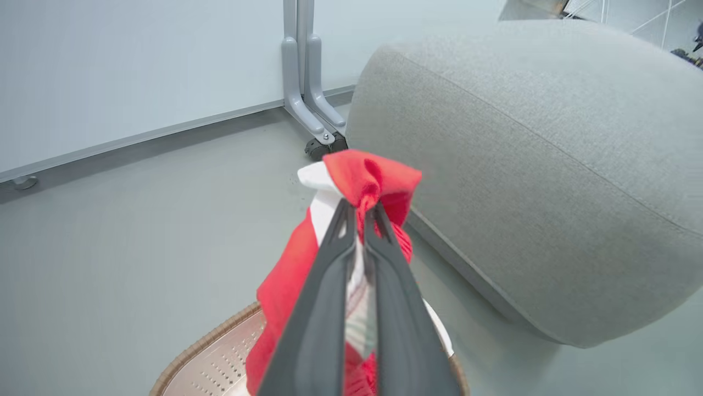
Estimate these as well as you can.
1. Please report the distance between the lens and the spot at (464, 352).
0.446 m
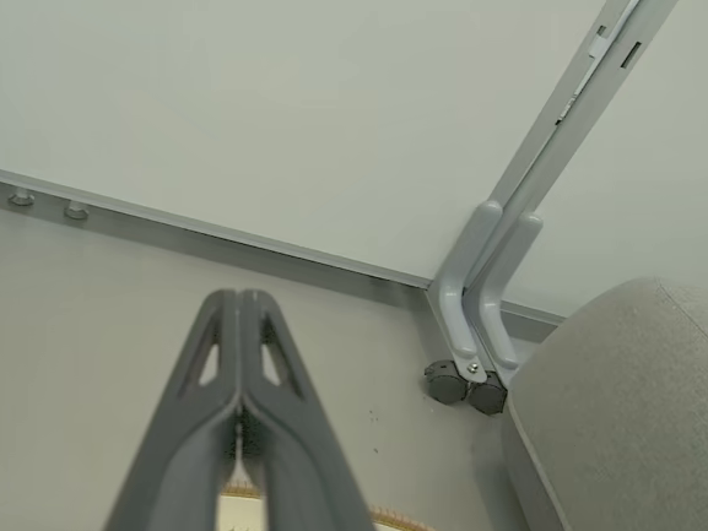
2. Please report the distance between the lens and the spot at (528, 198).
0.939 m
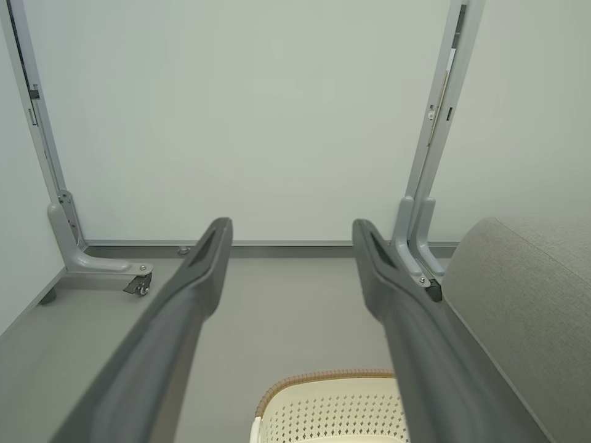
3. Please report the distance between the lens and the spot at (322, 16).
0.653 m
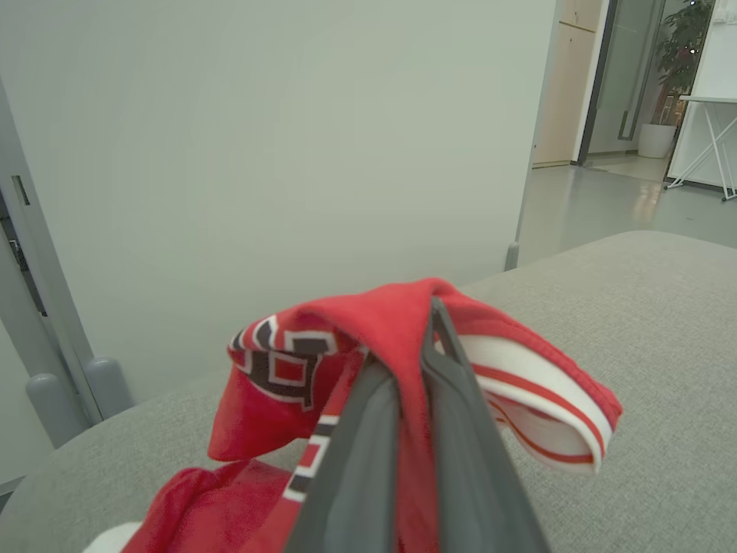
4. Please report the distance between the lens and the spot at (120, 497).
0.251 m
